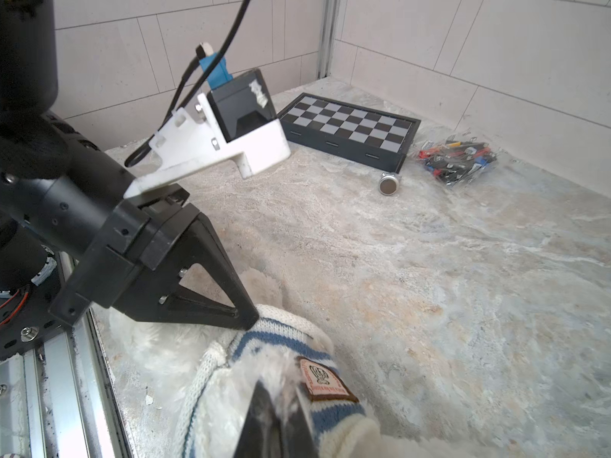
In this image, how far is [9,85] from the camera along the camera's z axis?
88 mm

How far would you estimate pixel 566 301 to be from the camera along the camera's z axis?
34.0cm

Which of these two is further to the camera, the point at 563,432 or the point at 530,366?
the point at 530,366

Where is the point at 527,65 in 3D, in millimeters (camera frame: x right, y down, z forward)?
(367, -257, 518)

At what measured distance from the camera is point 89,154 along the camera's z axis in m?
0.126

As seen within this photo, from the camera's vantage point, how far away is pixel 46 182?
11.0 centimetres

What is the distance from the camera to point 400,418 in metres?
0.236

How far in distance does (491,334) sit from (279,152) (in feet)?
0.985

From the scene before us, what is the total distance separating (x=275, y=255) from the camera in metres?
0.339

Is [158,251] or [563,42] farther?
[563,42]

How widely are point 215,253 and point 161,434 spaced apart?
177 millimetres

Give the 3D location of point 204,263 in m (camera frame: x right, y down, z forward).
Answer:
(-0.061, 0.020, 0.146)

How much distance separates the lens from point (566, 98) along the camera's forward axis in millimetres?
502

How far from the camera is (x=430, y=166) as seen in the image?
1.587 ft

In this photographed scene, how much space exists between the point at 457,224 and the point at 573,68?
12.01 inches

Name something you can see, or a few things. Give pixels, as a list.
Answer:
- chest badge [325, 383]

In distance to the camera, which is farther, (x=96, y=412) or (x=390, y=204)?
(x=390, y=204)

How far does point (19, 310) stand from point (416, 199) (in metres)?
0.537
